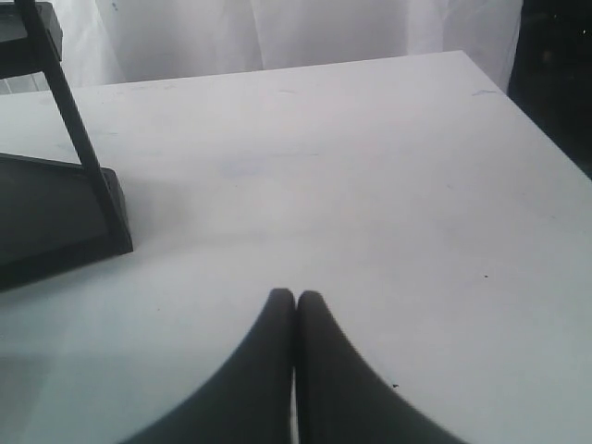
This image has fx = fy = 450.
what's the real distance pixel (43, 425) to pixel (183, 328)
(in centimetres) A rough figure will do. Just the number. 10
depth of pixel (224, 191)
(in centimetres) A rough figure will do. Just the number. 48
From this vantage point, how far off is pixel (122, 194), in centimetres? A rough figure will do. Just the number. 47
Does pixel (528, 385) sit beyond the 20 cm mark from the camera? yes
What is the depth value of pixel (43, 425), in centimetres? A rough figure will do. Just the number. 29
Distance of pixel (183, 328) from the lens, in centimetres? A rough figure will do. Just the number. 33
